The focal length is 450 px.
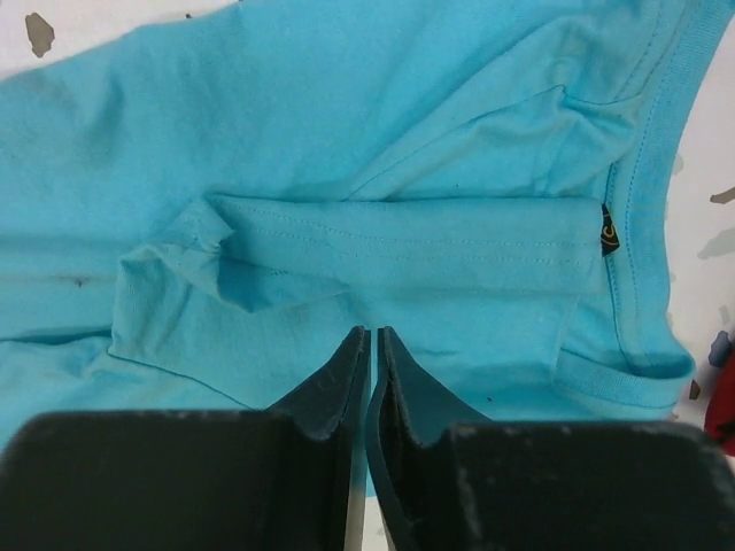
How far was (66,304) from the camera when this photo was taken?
0.593 ft

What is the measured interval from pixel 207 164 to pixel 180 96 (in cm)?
2.4

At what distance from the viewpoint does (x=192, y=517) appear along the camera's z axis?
1.15 inches

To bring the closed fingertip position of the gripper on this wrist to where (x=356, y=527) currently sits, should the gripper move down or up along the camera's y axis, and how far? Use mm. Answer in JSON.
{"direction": "down", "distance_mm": 19}

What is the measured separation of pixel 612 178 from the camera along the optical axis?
179 millimetres

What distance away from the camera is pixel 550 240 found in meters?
0.172

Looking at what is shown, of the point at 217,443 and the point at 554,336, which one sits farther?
the point at 554,336

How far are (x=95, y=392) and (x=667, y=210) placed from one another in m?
0.249

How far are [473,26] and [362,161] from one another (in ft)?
0.197

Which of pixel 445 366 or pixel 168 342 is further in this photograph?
pixel 445 366

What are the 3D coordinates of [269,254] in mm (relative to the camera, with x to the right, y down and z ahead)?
(-40, -10, 167)

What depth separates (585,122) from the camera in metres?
0.166

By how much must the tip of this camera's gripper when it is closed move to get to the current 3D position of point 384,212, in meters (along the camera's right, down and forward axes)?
(0.004, -0.043, 0.017)

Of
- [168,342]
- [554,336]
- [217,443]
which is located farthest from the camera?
[554,336]

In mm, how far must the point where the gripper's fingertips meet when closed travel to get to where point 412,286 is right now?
37

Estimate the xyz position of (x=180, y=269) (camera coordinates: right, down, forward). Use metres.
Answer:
(-0.065, -0.004, 0.149)

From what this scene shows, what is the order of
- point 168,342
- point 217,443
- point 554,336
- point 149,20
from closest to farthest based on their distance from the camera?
point 217,443 → point 149,20 → point 168,342 → point 554,336

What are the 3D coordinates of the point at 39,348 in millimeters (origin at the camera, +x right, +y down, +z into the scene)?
(-136, 27, 180)

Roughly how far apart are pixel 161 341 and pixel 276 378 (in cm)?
4.7

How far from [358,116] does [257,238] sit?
57 millimetres

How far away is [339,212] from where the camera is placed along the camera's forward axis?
165 millimetres

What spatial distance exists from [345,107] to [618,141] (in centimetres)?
10.5

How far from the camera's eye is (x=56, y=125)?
15.8 centimetres

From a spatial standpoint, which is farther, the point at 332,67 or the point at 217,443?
the point at 332,67

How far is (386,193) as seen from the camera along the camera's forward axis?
170 mm

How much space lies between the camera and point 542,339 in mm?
197

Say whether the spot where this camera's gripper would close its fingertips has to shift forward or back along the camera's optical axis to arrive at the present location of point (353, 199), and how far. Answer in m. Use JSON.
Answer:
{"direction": "forward", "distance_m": 0.021}
